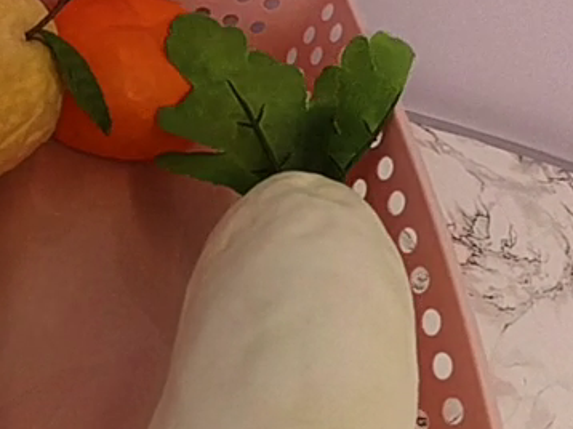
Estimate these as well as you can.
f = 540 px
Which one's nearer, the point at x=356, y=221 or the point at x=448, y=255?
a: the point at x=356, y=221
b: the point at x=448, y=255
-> a
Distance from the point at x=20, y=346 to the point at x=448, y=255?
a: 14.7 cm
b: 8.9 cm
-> a
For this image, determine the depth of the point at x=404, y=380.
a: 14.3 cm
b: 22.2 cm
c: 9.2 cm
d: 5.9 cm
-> c
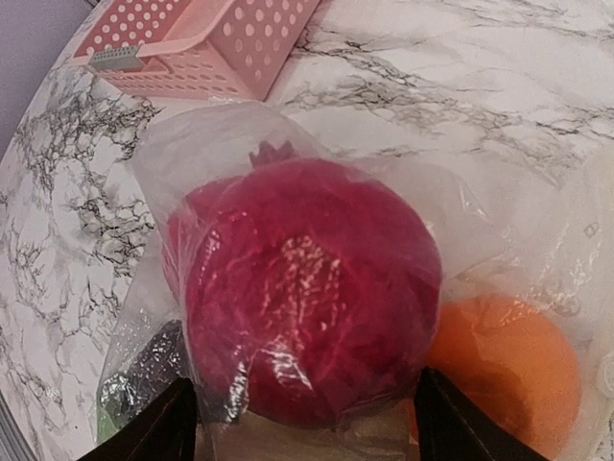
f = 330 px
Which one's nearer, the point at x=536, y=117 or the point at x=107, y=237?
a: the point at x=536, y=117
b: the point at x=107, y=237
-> a
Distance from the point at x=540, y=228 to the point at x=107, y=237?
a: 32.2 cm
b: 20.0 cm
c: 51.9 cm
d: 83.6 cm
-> a
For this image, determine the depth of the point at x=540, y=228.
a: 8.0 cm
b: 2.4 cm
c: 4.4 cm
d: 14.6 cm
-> d
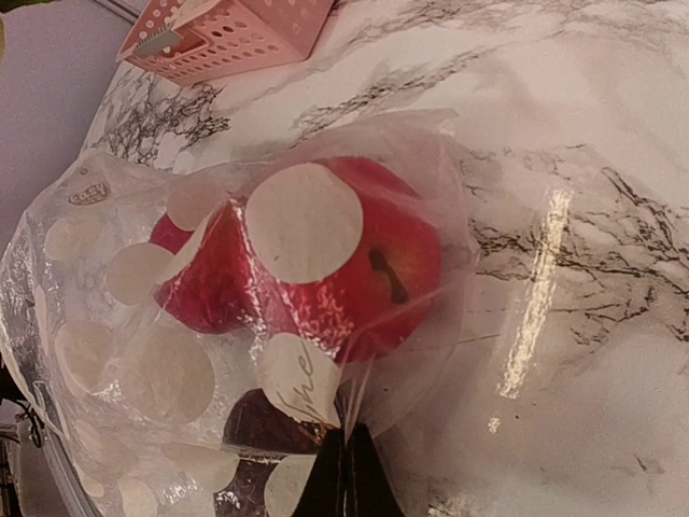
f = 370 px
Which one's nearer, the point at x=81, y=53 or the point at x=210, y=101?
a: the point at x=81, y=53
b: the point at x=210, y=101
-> b
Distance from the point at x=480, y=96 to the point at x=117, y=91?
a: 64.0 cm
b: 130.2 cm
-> a
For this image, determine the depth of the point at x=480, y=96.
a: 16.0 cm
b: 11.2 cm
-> a
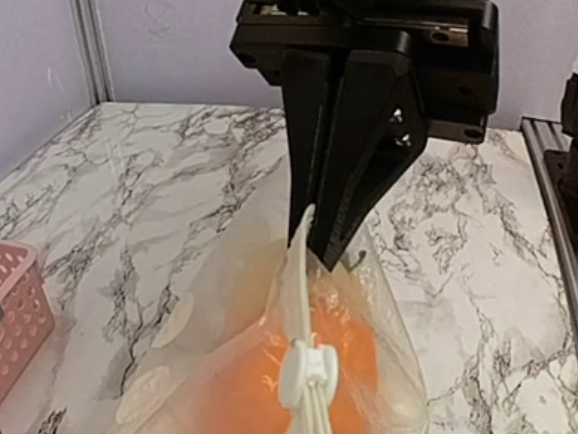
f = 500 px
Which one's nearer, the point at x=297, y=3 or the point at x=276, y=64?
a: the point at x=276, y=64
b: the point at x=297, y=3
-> b
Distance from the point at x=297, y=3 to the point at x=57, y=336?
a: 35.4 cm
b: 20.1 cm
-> a
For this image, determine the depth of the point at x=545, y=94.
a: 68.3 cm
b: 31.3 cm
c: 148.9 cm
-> a
